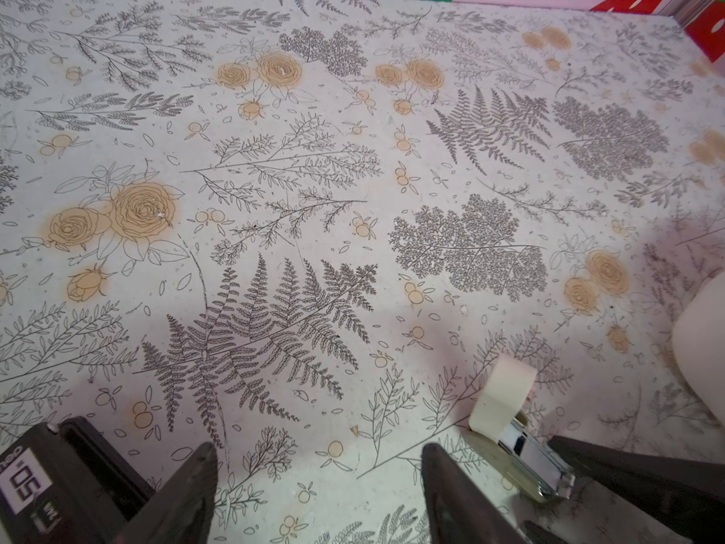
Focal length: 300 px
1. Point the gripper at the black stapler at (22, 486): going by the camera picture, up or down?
Down
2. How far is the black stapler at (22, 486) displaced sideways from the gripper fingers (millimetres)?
117 mm left
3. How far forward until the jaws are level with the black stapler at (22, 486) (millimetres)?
About 14 mm
